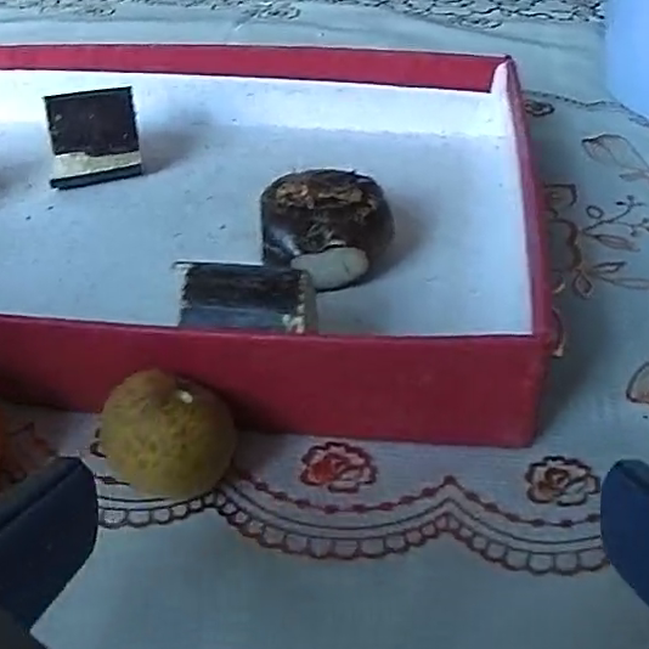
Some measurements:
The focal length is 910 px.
Does a leftward nudge carry the brownish-tan round fruit at (x=164, y=432) toward the centre or away from the centre of the image?
Away from the centre
If a marble started at the brownish-tan round fruit at (x=164, y=432) and rolled straight toward the left edge of the photo, would it cross the photo's centre line?
No
